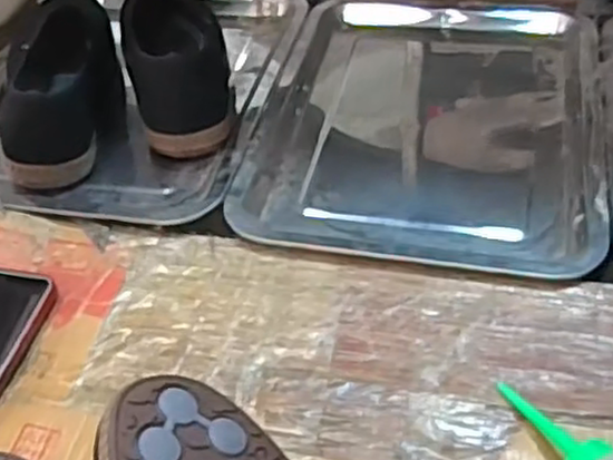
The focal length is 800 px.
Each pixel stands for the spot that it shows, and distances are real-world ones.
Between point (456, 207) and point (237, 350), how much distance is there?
20.4 cm

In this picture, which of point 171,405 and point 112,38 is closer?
point 171,405

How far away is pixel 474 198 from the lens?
610 millimetres

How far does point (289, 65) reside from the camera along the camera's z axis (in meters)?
0.746

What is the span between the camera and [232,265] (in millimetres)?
560

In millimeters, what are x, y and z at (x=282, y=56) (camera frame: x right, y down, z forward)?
(-23, -164, 754)

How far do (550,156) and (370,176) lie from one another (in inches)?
5.53

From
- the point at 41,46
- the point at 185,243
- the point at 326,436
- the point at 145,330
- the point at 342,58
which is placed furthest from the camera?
the point at 342,58

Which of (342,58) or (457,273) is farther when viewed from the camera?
(342,58)

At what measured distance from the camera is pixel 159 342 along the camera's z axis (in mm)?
513

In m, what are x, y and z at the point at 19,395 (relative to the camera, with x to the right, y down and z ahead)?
(-0.175, 0.101, 0.482)

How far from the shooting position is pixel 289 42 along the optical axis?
0.771 meters

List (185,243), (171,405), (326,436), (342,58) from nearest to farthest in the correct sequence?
(171,405) < (326,436) < (185,243) < (342,58)

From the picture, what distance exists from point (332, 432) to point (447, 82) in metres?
0.392

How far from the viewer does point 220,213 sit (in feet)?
1.925

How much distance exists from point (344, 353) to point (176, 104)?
256mm

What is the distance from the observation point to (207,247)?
0.572m

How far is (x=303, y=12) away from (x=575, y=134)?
12.12 inches

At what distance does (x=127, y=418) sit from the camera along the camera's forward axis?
36.6 cm

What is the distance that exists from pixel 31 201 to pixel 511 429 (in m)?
0.398

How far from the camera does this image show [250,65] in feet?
2.548

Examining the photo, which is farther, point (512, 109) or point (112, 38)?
point (112, 38)

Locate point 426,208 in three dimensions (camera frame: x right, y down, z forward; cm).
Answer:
(8.9, -1.6, 60.3)
